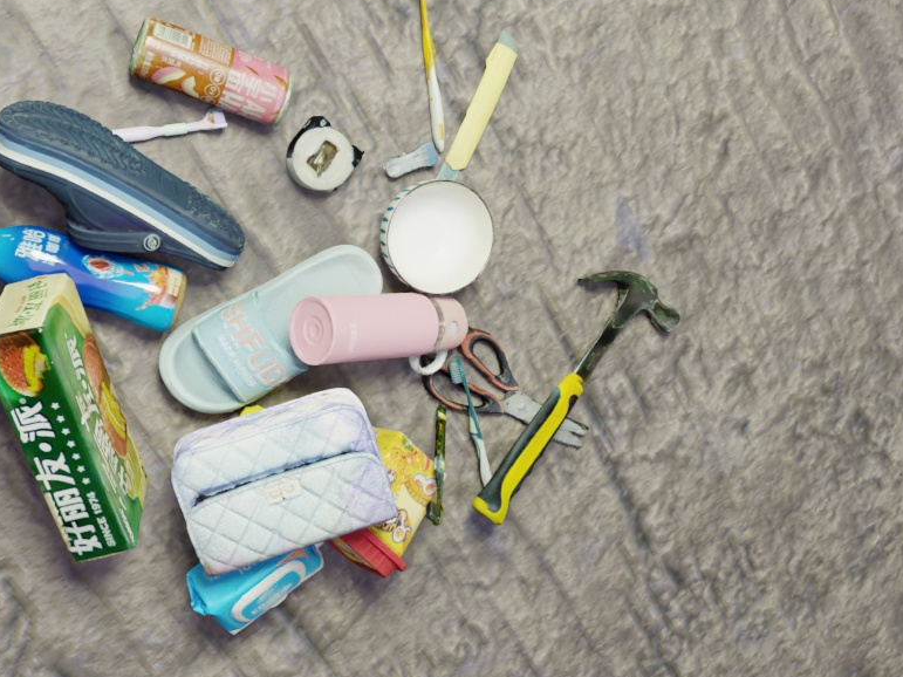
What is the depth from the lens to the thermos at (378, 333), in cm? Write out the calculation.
Edges: (289, 333), (468, 319)
True size across the view ~ 17.9 cm
Apparent size = sqrt((468 - 289)**2 + (333 - 319)**2) = 180 px
Focal length ~ 1070 px
Distance from the camera = focal length * true size / apparent size = 1070 * 17.9 / 180 = 106.4 cm
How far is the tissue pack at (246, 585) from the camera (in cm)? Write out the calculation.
Edges: (187, 588), (323, 566)
True size across the view ~ 13.8 cm
Apparent size = sqrt((323 - 187)**2 + (588 - 566)**2) = 138 px
Distance from the camera = focal length * true size / apparent size = 1070 * 13.8 / 138 = 107.0 cm
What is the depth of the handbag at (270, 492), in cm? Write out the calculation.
Edges: (180, 509), (378, 447)
True size across the view ~ 19.2 cm
Apparent size = sqrt((378 - 180)**2 + (509 - 447)**2) = 207 px
Distance from the camera = focal length * true size / apparent size = 1070 * 19.2 / 207 = 99.2 cm
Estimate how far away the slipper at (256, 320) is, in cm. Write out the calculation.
Edges: (167, 389), (382, 277)
True size across the view ~ 24.1 cm
Apparent size = sqrt((382 - 167)**2 + (389 - 277)**2) = 242 px
Distance from the camera = focal length * true size / apparent size = 1070 * 24.1 / 242 = 106.6 cm
